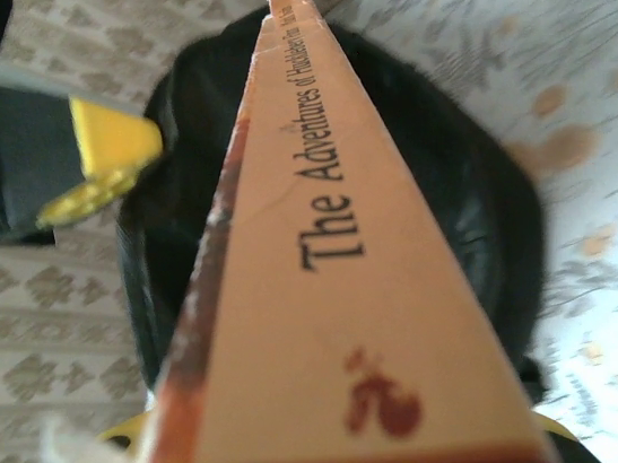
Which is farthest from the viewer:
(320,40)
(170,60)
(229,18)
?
(170,60)

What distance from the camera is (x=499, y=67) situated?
0.332 meters

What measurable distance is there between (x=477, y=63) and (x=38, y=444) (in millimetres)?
796

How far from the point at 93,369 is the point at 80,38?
0.531 metres

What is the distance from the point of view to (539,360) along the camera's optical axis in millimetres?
270

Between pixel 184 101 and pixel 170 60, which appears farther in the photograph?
pixel 170 60

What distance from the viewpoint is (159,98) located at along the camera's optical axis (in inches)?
8.61

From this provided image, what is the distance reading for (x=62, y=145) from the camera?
18.6 centimetres

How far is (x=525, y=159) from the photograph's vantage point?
30.1 cm

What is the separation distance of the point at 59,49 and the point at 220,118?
1.989 feet

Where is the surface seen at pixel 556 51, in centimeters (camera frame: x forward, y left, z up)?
(29.9, -17.5, 12.7)

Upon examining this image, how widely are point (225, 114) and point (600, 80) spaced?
0.780ft

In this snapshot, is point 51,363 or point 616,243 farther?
point 51,363

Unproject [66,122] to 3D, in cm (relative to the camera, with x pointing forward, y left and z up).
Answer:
(18.5, 10.2, 4.6)

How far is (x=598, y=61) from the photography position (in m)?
0.275

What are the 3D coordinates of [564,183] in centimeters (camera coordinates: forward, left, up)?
(27.8, -16.6, 3.1)

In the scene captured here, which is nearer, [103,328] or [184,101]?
[184,101]

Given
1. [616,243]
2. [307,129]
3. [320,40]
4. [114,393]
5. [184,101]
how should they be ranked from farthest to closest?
[114,393] → [616,243] → [184,101] → [320,40] → [307,129]

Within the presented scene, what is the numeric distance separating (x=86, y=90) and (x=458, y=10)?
0.669 m

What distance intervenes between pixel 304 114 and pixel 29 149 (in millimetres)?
153

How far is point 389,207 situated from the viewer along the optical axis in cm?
6.2

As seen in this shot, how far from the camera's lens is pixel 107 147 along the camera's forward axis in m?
0.191

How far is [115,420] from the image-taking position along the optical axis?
766mm
